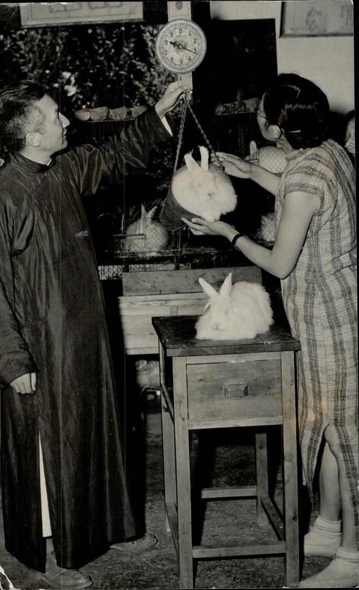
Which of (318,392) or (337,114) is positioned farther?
(337,114)

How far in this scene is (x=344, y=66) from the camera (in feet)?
9.90

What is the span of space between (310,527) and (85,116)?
3058 mm

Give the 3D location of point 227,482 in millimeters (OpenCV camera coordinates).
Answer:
(265, 1030, 3213)

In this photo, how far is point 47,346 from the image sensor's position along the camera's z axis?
2.26m

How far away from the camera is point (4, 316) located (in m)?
2.17

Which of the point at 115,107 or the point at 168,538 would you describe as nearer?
the point at 168,538

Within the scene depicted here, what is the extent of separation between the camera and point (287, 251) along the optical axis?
82.4 inches

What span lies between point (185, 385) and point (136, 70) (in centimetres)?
310

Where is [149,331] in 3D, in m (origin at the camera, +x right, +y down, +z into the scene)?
(-0.16, 0.20, 3.21)

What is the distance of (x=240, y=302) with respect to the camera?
7.16 feet

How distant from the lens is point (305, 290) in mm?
2186

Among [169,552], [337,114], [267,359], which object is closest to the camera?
[267,359]

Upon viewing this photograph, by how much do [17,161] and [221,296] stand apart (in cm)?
94

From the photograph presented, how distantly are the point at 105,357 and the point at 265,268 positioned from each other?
0.74m

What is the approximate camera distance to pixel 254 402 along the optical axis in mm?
2074

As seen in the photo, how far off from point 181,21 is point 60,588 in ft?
7.43

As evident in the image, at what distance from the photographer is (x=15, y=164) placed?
225cm

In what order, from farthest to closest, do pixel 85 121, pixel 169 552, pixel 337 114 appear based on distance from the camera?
pixel 85 121
pixel 337 114
pixel 169 552

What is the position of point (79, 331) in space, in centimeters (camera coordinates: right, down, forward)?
(-39, 15, 231)

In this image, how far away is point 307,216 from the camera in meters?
2.06

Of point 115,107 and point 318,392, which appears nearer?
point 318,392

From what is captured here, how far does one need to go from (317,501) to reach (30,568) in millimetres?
1375
